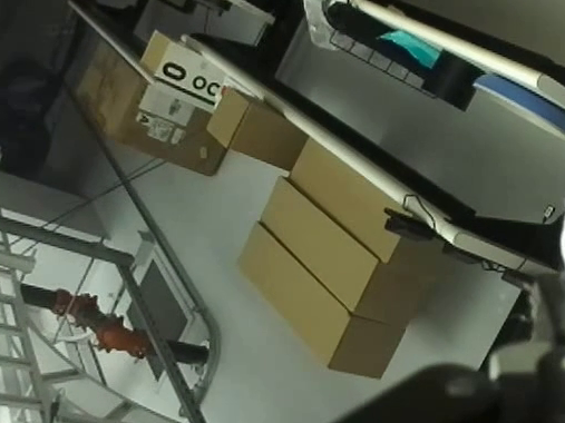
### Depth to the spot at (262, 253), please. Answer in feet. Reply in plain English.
The camera is separated from the spot at (262, 253) by 6.9 feet.

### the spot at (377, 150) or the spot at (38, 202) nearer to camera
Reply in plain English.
The spot at (377, 150) and the spot at (38, 202) differ in depth, and the closer of them is the spot at (377, 150).

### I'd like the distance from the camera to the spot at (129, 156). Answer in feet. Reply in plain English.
The distance between the lens and the spot at (129, 156) is 13.1 feet.

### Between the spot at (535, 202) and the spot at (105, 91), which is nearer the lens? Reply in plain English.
For the spot at (105, 91) versus the spot at (535, 202), closer to the camera is the spot at (535, 202).

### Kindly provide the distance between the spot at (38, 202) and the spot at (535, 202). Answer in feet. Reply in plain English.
The segment joining the spot at (38, 202) and the spot at (535, 202) has a length of 9.2 feet.

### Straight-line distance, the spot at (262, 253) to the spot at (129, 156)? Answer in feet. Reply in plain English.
The spot at (262, 253) and the spot at (129, 156) sit about 6.7 feet from each other.

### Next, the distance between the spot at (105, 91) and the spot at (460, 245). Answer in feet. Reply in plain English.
The real-world distance between the spot at (105, 91) and the spot at (460, 245) is approximately 7.3 feet.

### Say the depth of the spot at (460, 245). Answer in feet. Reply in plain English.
By my estimate, the spot at (460, 245) is 4.7 feet from the camera.

